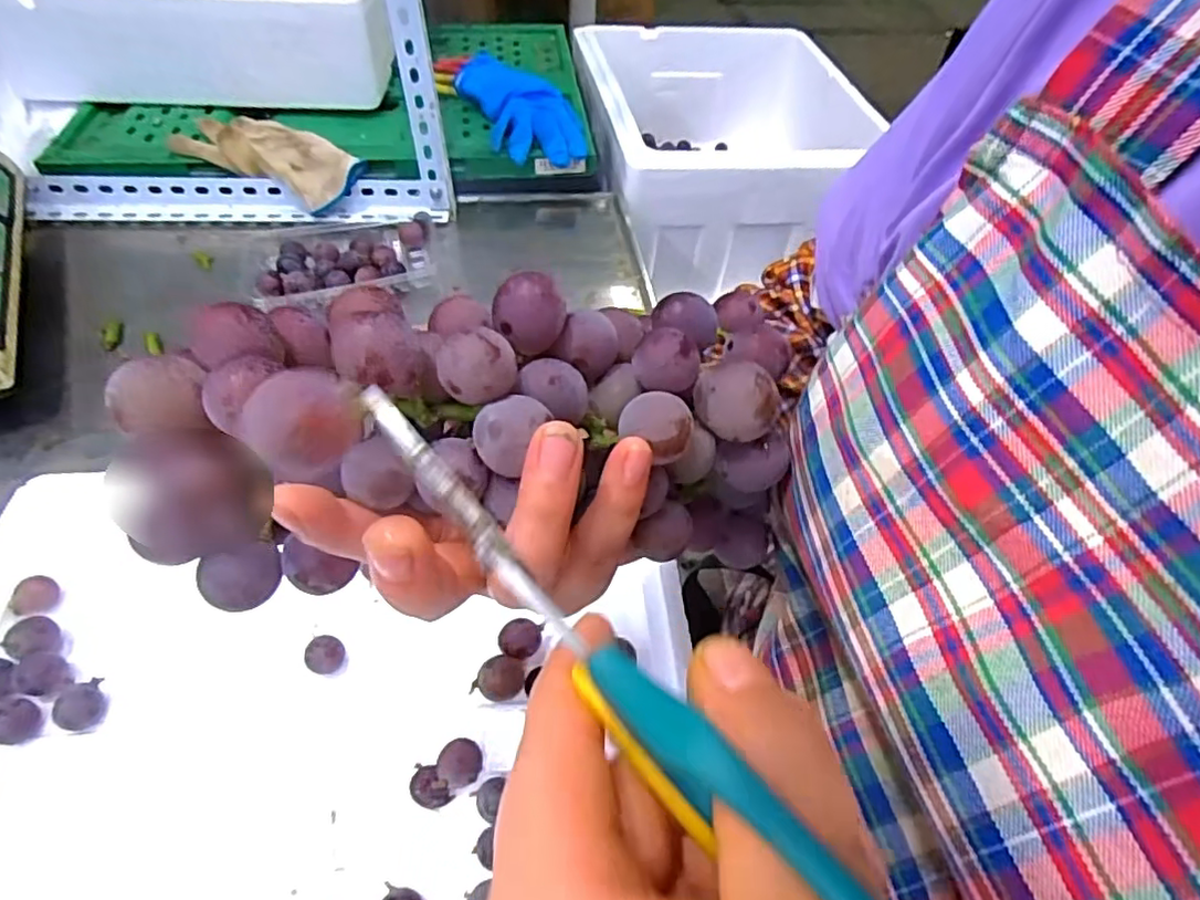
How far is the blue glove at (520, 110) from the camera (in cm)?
77.2
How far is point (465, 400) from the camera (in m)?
0.18
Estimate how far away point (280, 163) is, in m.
0.71
